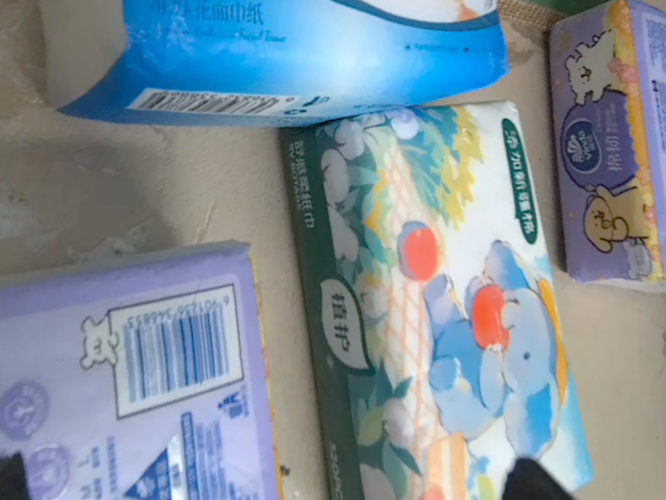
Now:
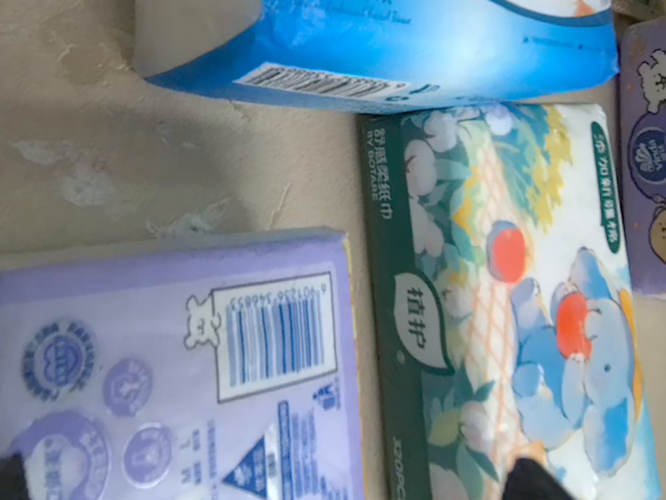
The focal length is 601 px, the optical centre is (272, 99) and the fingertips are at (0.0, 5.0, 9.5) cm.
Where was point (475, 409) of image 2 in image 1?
[395, 406]
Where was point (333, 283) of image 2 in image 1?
[237, 294]
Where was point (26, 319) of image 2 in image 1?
out of view
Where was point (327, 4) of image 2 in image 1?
[196, 30]
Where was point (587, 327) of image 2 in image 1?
[504, 318]
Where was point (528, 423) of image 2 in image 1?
[447, 415]
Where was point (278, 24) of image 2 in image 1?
[147, 52]
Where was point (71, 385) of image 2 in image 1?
out of view
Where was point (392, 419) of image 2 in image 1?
[327, 423]
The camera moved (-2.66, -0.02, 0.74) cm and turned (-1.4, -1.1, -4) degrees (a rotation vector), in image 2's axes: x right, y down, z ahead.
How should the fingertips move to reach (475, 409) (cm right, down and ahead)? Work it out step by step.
Match in image 1: (395, 406)
Lens distortion: small
Without the rotation = (395, 406) rotated by (1.4, 1.1, 4) degrees = (384, 397)
Parallax in x = 384 - 475 = -91 px
Pixels from centre = 384 - 272 = 112 px
Depth = (focal length · move right - pixels from centre · move ahead) / parallax = (601 · (-2.66) - 112 · 0.74) / (-91) = (-1598.66 - 82.88) / (-91) = -1681.54 / (-91) = 18.5 cm
Right of the camera ≈ 6.3 cm
Down from the camera ≈ 9.0 cm
From the fingertips = (right, down, depth) - fingertips = (6.3, 9.0, 18.5) - (0.0, 5.0, 9.5) = (6.3, 4.0, 9.0) cm
Would closing now pinch that exact spot? no
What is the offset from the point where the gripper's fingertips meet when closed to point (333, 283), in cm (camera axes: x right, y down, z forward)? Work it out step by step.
Match in image 1: (237, 294)
Lens distortion: small
Without the rotation = (237, 294) rotated by (1.4, 1.1, 4) degrees = (236, 275)
Parallax in x = 236 - 333 = -97 px
Pixels from centre = 236 - 272 = -36 px
Depth = (focal length · move right - pixels from centre · move ahead) / parallax = (601 · (-2.66) - (-36) · 0.74) / (-97) = (-1598.66 - (-26.64)) / (-97) = -1572.02 / (-97) = 16.2 cm
Right of the camera ≈ 1.7 cm
Down from the camera ≈ 4.6 cm
From the fingertips = (right, down, depth) - fingertips = (1.7, 4.6, 16.2) - (0.0, 5.0, 9.5) = (1.7, -0.4, 6.7) cm
Would closing now pinch that exact spot? no
